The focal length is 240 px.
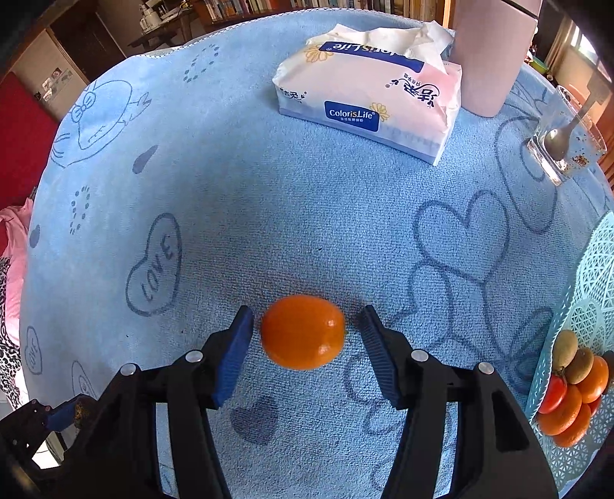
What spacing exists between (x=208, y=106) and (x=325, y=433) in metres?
0.28

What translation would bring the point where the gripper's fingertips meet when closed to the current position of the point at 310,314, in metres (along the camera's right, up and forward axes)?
(0.002, 0.009, -0.028)

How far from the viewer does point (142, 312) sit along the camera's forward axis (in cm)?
14.4

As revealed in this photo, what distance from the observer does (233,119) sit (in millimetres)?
176

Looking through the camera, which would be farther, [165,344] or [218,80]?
[218,80]

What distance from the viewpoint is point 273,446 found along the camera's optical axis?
0.11 meters

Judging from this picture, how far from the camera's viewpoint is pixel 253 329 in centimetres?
12.9

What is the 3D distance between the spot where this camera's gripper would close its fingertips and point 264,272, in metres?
0.04

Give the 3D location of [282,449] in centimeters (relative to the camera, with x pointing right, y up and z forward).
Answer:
(-1.3, -12.0, 10.5)

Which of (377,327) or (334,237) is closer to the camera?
(377,327)

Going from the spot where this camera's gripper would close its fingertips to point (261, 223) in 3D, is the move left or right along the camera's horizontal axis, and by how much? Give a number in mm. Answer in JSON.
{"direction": "left", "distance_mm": 28}

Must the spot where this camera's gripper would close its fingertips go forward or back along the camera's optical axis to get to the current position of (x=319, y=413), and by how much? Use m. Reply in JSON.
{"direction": "back", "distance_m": 0.019}

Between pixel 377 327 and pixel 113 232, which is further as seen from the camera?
pixel 113 232

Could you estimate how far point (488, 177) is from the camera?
0.12 metres

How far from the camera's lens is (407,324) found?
115 mm

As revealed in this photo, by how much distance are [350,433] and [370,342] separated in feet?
0.20

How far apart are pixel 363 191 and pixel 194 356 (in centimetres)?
12.4

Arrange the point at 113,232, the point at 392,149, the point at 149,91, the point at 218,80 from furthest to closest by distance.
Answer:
the point at 149,91 → the point at 218,80 → the point at 113,232 → the point at 392,149

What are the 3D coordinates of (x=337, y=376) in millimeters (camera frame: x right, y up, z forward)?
(18, -68, 115)

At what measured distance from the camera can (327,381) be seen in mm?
115

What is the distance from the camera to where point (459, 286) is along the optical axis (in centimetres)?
11.2

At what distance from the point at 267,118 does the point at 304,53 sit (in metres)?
0.06

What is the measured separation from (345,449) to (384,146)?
0.19 metres

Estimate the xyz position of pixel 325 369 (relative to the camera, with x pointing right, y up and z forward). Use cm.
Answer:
(1.2, -6.4, 11.7)

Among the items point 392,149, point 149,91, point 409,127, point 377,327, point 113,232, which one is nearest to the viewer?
point 377,327

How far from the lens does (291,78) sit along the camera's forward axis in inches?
5.15

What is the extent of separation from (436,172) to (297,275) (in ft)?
0.37
